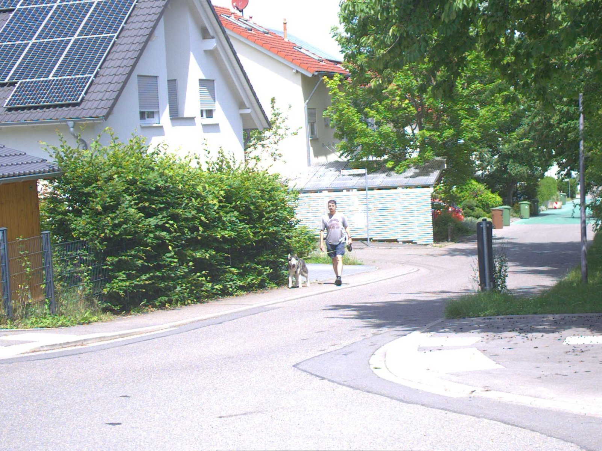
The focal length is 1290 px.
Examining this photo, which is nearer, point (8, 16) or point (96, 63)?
point (96, 63)

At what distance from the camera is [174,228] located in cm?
2039

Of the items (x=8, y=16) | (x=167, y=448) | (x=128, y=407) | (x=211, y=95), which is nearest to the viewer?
(x=167, y=448)

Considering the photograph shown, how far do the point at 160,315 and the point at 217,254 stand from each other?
10.1ft

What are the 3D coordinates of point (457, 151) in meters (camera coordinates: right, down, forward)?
(6.36, -3.00, 52.38)

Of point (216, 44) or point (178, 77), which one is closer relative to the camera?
point (178, 77)

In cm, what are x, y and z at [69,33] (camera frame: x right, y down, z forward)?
(-544, -448, 3024)

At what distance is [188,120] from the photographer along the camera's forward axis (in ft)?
108

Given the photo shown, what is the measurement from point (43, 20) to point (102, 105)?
4585mm

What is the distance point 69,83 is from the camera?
28.3m

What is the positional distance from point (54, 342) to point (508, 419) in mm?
6573

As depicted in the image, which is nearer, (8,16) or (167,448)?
(167,448)

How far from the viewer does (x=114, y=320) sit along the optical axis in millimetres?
17470

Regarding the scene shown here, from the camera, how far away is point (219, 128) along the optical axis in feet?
115

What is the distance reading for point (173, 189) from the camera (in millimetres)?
20169

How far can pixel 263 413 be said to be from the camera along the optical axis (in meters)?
9.03

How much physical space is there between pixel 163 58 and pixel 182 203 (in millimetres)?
11440

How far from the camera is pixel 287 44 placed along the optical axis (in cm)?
5293

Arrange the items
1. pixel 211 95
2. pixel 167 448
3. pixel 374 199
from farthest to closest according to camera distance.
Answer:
pixel 374 199
pixel 211 95
pixel 167 448

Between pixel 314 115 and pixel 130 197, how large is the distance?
107ft

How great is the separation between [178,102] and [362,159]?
20189 millimetres

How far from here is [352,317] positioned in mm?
18330

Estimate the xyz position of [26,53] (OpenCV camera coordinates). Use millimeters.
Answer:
(-6361, -3962, 29933)
